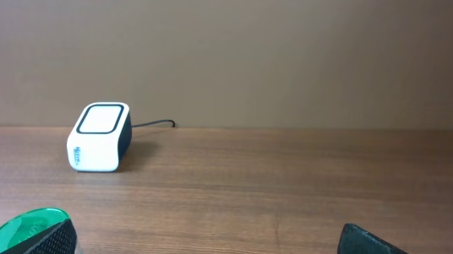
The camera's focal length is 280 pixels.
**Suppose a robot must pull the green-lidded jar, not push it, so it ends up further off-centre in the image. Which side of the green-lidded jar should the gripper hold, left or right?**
left

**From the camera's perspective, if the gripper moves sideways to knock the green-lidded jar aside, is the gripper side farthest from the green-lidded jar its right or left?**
right

